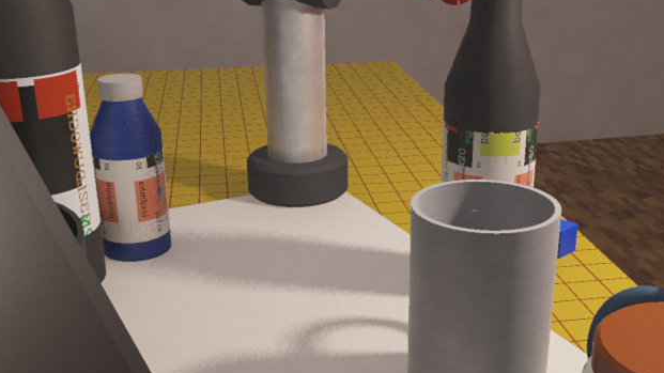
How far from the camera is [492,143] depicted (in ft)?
1.647

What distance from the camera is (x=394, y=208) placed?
70.7 cm

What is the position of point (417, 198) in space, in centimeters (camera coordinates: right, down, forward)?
(4.4, 0.6, 42.0)

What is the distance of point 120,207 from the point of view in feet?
1.946

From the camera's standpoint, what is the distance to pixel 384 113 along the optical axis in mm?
1005

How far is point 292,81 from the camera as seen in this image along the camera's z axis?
684 mm

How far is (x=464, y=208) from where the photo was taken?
0.448 meters

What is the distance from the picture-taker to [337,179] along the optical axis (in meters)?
0.711

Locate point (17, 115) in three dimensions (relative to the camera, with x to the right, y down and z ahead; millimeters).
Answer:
(-189, -43, 504)

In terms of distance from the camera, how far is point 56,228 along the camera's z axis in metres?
0.278

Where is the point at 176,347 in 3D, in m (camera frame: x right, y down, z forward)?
(-0.092, 0.096, 0.492)

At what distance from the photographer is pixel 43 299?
0.261 m
